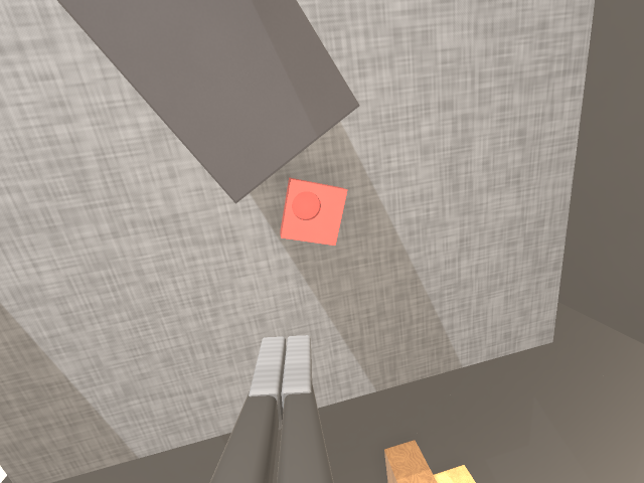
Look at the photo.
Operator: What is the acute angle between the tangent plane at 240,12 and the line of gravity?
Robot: About 90°
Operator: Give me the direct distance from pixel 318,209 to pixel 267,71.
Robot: About 227 millimeters
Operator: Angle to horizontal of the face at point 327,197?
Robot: About 0°
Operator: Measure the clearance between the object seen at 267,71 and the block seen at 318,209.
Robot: About 25 millimeters
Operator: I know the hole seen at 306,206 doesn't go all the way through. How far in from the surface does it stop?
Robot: About 8 millimeters
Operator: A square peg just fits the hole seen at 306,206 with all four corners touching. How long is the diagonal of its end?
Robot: About 33 millimeters
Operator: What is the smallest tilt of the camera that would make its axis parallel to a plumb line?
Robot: About 19°
